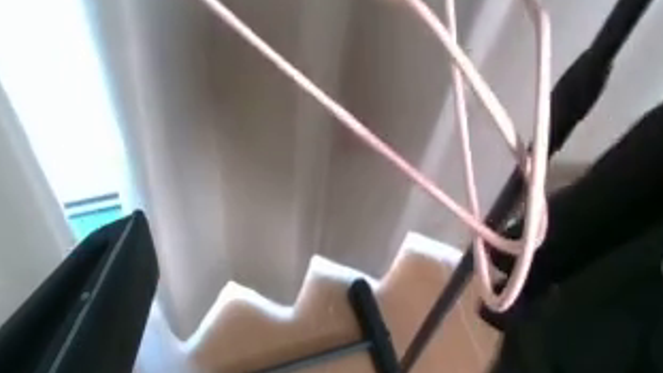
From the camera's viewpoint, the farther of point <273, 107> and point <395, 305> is point <395, 305>.
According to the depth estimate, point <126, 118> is 65.6 cm from the camera.
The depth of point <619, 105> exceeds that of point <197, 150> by 22.9 cm.
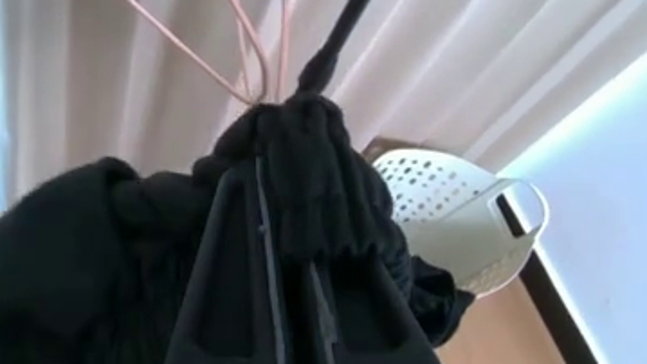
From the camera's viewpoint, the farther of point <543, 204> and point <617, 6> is point <543, 204>.
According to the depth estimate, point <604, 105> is 154.7 cm from the camera.
